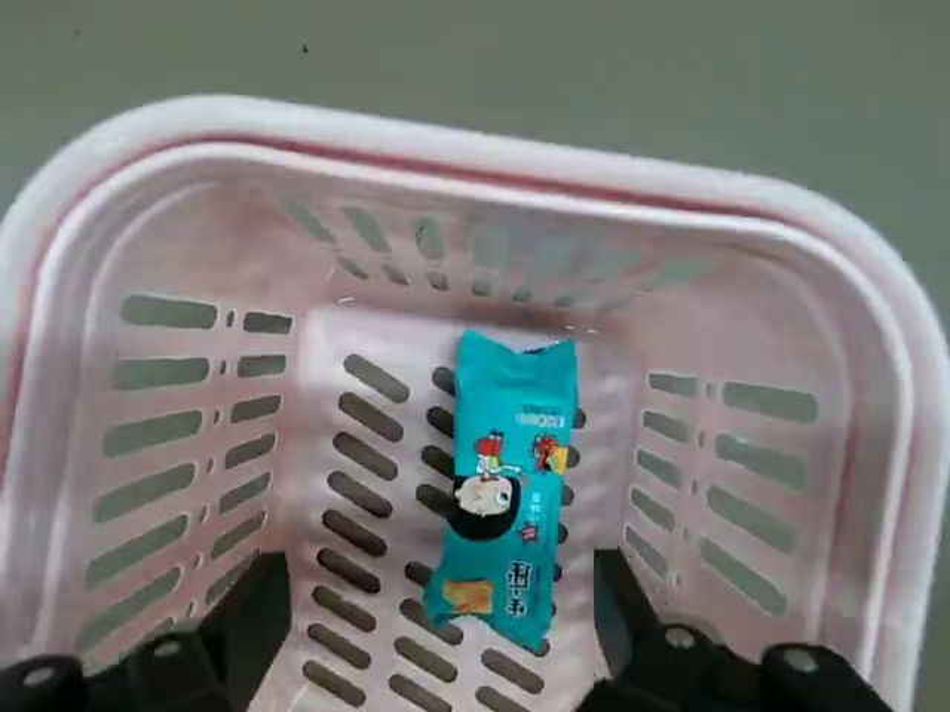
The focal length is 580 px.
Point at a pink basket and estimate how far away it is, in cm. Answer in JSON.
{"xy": [852, 252], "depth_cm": 11.5}
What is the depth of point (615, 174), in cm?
11.3
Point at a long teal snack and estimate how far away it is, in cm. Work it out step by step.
Position in the image: (508, 490)
Edge pixels: (486, 620), (517, 354)
Span in the image = √((517 - 486)² + (620 - 354)²) = 268 px
Physical span ≈ 11.0 cm
Depth = focal length · physical span / span in the image = 580 · 11.0 / 268 = 23.8 cm
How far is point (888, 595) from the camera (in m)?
0.12
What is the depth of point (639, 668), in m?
0.09
